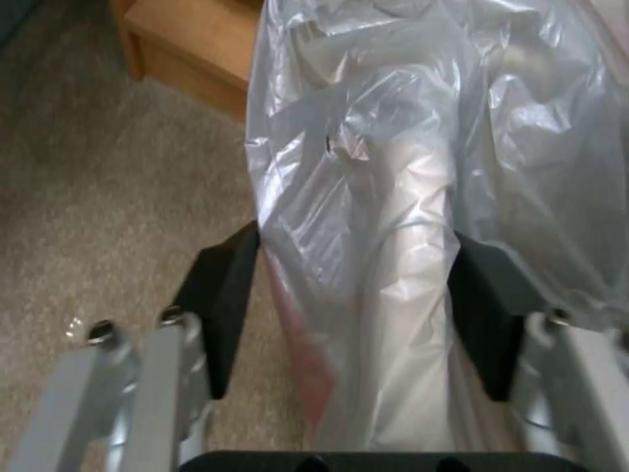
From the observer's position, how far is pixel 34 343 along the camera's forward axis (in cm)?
31.3

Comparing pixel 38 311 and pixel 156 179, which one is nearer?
pixel 38 311

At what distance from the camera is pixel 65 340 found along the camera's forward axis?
32.0cm

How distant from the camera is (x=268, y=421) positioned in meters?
0.354

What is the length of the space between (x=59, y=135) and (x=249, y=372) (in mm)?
308

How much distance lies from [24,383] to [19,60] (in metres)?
0.294

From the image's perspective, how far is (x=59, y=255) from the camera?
1.115 feet

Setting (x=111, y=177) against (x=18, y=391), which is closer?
(x=18, y=391)

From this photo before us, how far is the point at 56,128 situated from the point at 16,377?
212mm

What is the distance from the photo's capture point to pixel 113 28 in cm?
44.0

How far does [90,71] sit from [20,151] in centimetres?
11.1

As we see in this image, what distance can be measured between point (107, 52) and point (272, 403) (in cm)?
40.5

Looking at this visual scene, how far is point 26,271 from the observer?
1.082ft

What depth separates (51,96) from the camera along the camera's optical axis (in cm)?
39.0

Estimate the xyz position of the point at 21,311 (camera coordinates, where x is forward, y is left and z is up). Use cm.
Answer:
(31.9, 29.5, -5.8)

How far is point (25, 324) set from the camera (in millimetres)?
317

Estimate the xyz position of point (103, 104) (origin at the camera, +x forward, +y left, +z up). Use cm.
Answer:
(40.4, 26.8, 12.4)

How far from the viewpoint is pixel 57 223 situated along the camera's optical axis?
1.142ft

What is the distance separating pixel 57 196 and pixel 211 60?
0.208 meters

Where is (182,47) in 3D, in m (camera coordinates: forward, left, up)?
(0.383, 0.160, 0.169)
